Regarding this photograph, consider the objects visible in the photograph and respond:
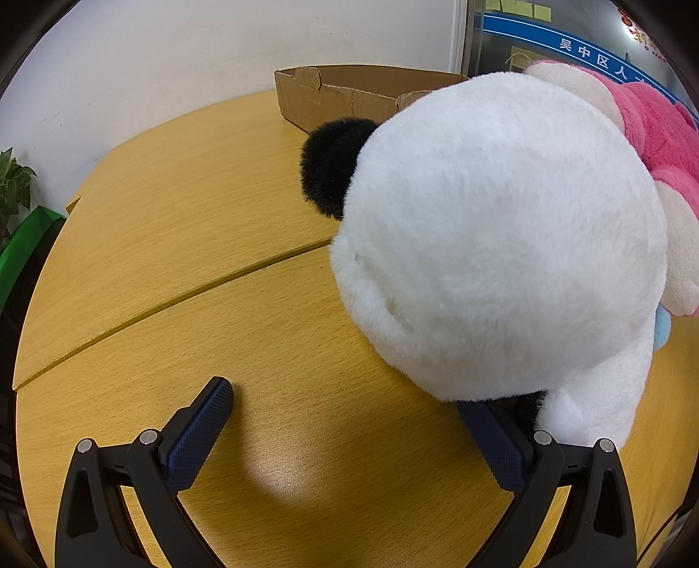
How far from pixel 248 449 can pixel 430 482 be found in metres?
0.079

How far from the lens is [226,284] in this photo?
154mm

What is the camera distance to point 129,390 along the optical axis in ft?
0.359

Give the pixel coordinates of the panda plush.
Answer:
(502,236)

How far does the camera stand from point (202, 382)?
0.117 m

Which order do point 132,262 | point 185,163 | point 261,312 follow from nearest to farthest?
1. point 261,312
2. point 132,262
3. point 185,163

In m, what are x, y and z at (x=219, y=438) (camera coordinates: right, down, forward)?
(-0.057, 0.062, 0.101)

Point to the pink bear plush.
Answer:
(655, 122)

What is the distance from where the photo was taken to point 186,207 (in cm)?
21.1

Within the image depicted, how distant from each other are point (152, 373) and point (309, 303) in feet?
0.327

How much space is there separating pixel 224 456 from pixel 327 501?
4.9cm

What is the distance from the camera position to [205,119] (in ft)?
1.490

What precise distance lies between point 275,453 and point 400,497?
5.6 centimetres

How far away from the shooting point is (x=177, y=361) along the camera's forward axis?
12.3 centimetres

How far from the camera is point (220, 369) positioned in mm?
121

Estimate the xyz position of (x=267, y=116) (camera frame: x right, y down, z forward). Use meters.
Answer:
(-0.145, -0.340, 0.395)

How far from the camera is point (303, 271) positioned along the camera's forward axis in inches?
6.26

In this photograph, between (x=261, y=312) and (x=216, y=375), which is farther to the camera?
(x=261, y=312)

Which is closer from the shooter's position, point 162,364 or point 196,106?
point 162,364
